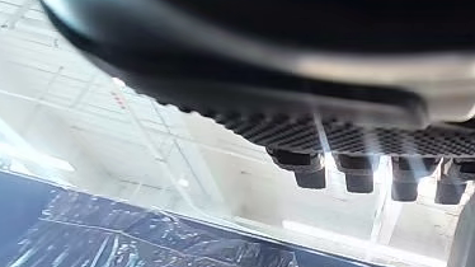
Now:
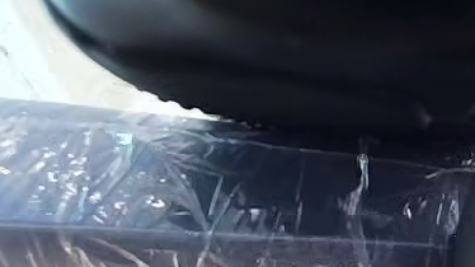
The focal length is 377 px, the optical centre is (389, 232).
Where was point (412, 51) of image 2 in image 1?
on the gripper
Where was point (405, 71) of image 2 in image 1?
on the gripper
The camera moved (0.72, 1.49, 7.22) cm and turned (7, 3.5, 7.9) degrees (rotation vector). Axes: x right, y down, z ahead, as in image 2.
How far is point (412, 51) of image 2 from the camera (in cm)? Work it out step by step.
Match in image 1: it moves with the camera, so can't triangulate
Estimated depth ≈ 5.1 cm
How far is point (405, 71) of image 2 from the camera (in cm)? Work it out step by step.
Match in image 1: it moves with the camera, so can't triangulate
Estimated depth ≈ 5.5 cm
